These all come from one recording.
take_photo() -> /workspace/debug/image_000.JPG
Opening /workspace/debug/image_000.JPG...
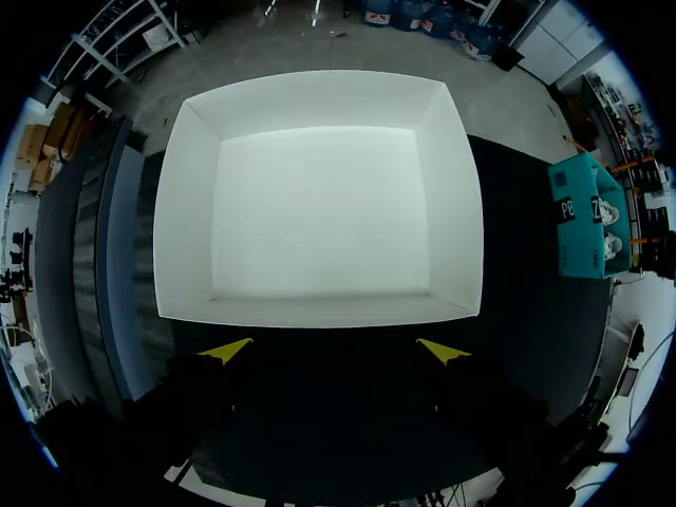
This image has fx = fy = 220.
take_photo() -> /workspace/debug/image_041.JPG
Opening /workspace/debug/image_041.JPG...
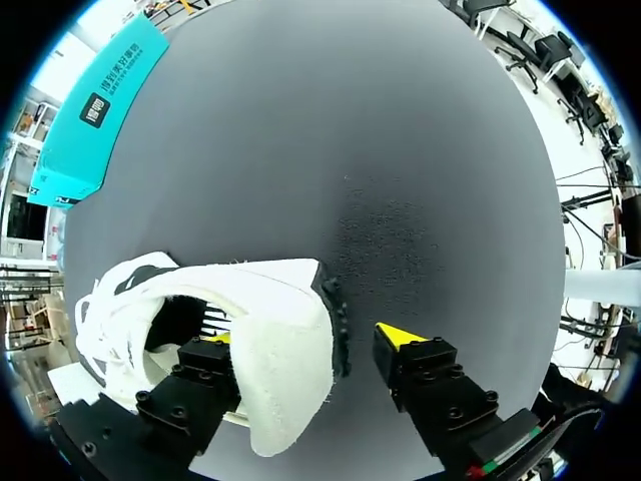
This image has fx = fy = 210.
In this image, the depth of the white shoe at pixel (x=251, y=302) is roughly 7.8 centimeters.
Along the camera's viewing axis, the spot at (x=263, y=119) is 17.4 centimeters out.
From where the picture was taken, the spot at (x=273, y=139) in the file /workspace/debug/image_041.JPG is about 17.1 centimeters away.
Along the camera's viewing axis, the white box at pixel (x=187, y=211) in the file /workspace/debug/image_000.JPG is 27.0 centimeters out.
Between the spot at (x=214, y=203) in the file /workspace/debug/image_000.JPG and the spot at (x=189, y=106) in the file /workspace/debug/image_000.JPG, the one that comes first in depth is the spot at (x=189, y=106) in the file /workspace/debug/image_000.JPG.
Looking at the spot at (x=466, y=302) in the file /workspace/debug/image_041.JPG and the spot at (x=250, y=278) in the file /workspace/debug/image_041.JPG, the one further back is the spot at (x=466, y=302) in the file /workspace/debug/image_041.JPG.
